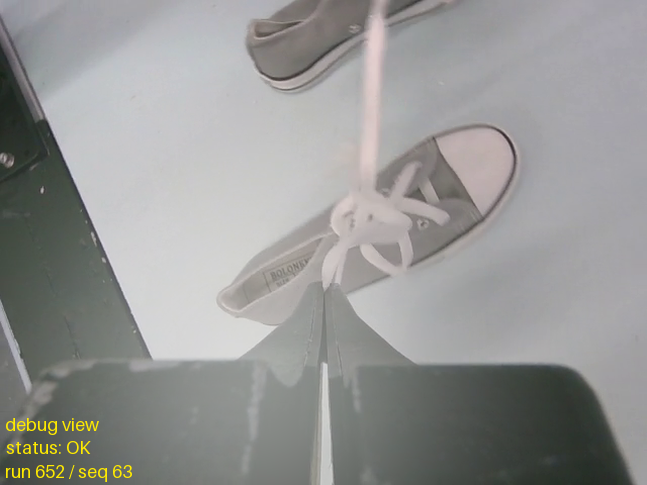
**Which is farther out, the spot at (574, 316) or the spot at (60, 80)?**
The spot at (60, 80).

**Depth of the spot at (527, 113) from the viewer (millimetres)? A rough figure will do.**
About 337mm.

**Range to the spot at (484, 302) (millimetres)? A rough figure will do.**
About 325mm.

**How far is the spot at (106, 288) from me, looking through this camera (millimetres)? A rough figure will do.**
About 387mm.

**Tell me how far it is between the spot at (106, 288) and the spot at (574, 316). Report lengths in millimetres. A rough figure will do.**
About 422mm.

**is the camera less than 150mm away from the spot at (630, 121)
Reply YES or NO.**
NO.

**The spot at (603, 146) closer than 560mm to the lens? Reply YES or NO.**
YES.

